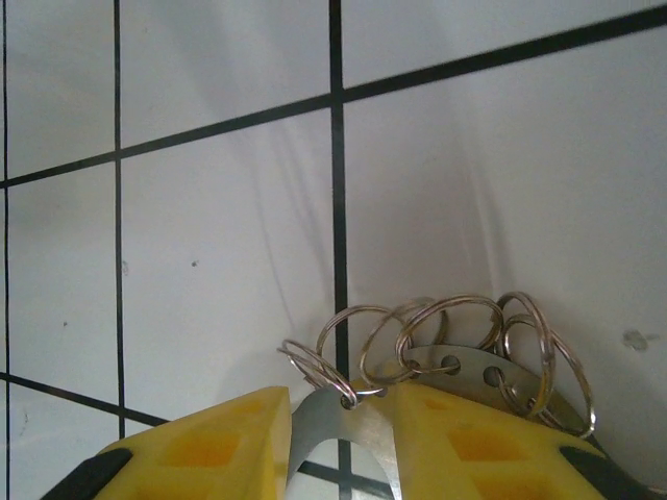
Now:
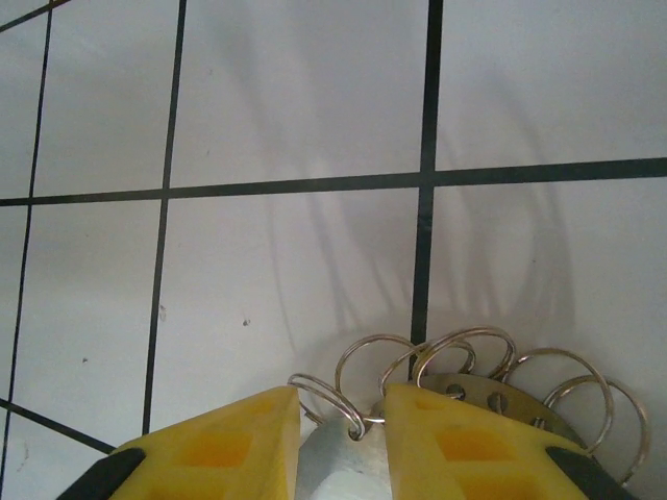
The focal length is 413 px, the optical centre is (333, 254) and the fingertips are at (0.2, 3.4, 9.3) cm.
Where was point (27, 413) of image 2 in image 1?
[24, 381]
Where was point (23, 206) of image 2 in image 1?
[1, 190]
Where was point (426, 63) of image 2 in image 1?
out of view
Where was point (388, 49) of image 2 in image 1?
out of view
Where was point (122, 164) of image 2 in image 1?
[79, 134]
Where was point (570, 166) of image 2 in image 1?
[465, 60]
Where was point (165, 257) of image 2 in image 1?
[123, 215]
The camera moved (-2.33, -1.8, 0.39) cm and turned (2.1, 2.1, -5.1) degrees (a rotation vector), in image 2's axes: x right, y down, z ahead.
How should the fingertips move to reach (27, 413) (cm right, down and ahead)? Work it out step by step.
Same point in image 1: (24, 381)
Lens distortion: small
Corrected for the turn = (24, 381) rotated by (-2.1, -2.1, 5.1) degrees = (-15, 372)
Parallax in x = -15 - 27 = -42 px
Pixels from centre = -15 - 333 = -348 px
Depth = (focal length * move right - pixels from centre * move ahead) / parallax = (413 * (-2.33) - (-348) * 0.39) / (-42) = (-962.29 - (-135.72)) / (-42) = -826.57 / (-42) = 19.7 cm
Right of the camera ≈ -14.8 cm
Down from the camera ≈ 7.7 cm
Offset = (right, down, depth) - fingertips = (-14.8, 7.7, 19.7) - (0.2, 3.4, 9.3) = (-15.0, 4.3, 10.4) cm
Between the fingers? no
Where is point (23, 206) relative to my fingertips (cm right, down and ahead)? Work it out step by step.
Same point in image 1: (1, 190)
Lens distortion: small
Corrected for the turn = (1, 190) rotated by (-2.1, -2.1, 5.1) degrees = (-16, 173)
Parallax in x = -16 - 23 = -39 px
Pixels from centre = -16 - 333 = -349 px
Depth = (focal length * move right - pixels from centre * move ahead) / parallax = (413 * (-2.33) - (-349) * 0.39) / (-39) = (-962.29 - (-136.11)) / (-39) = -826.18 / (-39) = 21.2 cm
Right of the camera ≈ -16.1 cm
Down from the camera ≈ -2.5 cm
Offset = (right, down, depth) - fingertips = (-16.1, -2.5, 21.2) - (0.2, 3.4, 9.3) = (-16.3, -5.9, 11.9) cm
Between the fingers? no
